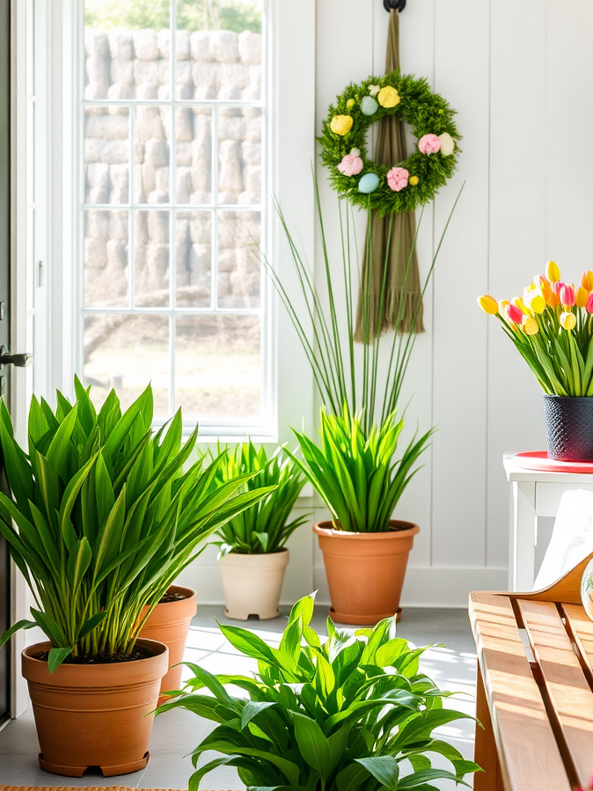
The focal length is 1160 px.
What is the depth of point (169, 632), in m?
3.223
